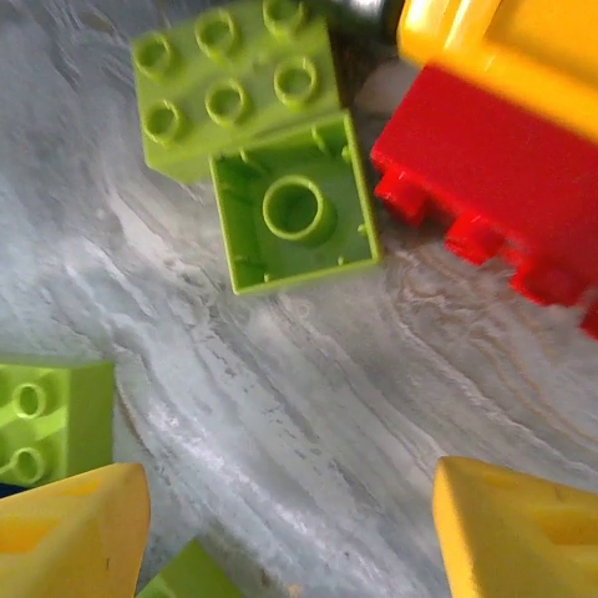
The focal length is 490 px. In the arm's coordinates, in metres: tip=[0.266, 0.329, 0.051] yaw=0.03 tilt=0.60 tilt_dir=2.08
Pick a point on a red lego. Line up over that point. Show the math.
Red lego: at (535, 196)
Where the gripper would land: (326, 449)
Offset right in the picture ~ 0.045 m
Offset up in the picture ~ 0.051 m
Picture right, in the arm's axes = (cos(yaw), sin(yaw)) = (cos(0.03), sin(0.03)) = (1.000, 0.030)
Picture up, in the arm's axes = (-sin(yaw), cos(yaw)) = (-0.030, 1.000)
Move = offset right * picture right + offset up * picture up = 0.045 * (1.000, 0.030) + 0.051 * (-0.030, 1.000) = (0.043, 0.052) m
Goal = tip + move = (0.266, 0.329) + (0.043, 0.052) = (0.309, 0.381) m
Length of the move = sqrt(0.043**2 + 0.052**2) = 0.067 m
Lined up already (within 0.02 m)? 0.067 >= 0.02, so no
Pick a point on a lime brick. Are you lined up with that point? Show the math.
Lime brick: at (11, 420)
Where the gripper would land: (326, 449)
Offset right in the picture ~ -0.079 m
Offset up in the picture ~ 0.007 m
Picture right, in the arm's axes = (cos(yaw), sin(yaw)) = (cos(0.03), sin(0.03)) = (1.000, 0.030)
Picture up, in the arm's axes = (-sin(yaw), cos(yaw)) = (-0.030, 1.000)
Move = offset right * picture right + offset up * picture up = -0.079 * (1.000, 0.030) + 0.007 * (-0.030, 1.000) = (-0.079, 0.005) m
Goal = tip + move = (0.266, 0.329) + (-0.079, 0.005) = (0.187, 0.334) m
Length of the move = sqrt((-0.079)**2 + 0.005**2) = 0.079 m
Lined up (within 0.02 m)? 0.079 >= 0.02, so no
